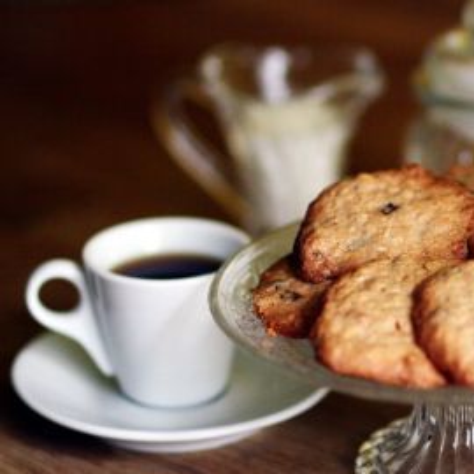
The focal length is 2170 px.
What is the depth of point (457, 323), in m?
0.788
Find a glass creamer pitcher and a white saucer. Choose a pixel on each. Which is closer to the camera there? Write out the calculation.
Glass creamer pitcher: at (269, 125), depth ~ 117.0 cm
White saucer: at (143, 425), depth ~ 93.3 cm
Depths: 93.3 < 117.0
Closer: white saucer
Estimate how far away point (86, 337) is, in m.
0.955
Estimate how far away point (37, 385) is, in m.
0.950
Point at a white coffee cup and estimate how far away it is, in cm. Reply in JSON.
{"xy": [146, 309], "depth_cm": 92.5}
